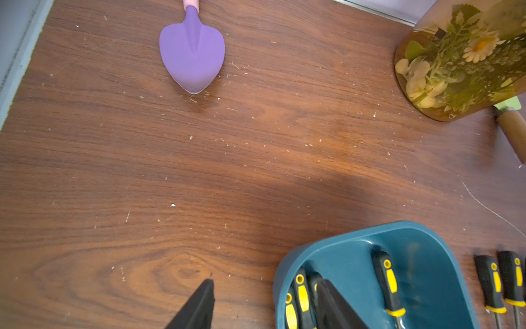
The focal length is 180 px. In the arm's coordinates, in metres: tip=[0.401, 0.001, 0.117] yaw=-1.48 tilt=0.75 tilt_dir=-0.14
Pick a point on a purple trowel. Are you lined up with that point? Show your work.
Purple trowel: at (190, 42)
Spot straight below the gripper: (243, 256)
Offset right in the picture ≈ -0.070 m
Offset up in the picture ≈ 0.225 m
Picture right, in the arm's axes = (cos(yaw), sin(yaw)) = (cos(-1.48), sin(-1.48)) = (0.091, -0.996)
Picture up, in the arm's axes = (-sin(yaw), cos(yaw)) = (0.996, 0.091)
Move = offset right × picture right + offset up × picture up = -0.070 × (0.091, -0.996) + 0.225 × (0.996, 0.091) = (0.218, 0.090) m
New position = tip + move = (0.401, 0.001) + (0.218, 0.090) = (0.619, 0.091) m
Length of the move = √(0.218² + 0.090²) = 0.236 m
Lined up (within 0.02 m)? 0.236 ≥ 0.02, so no
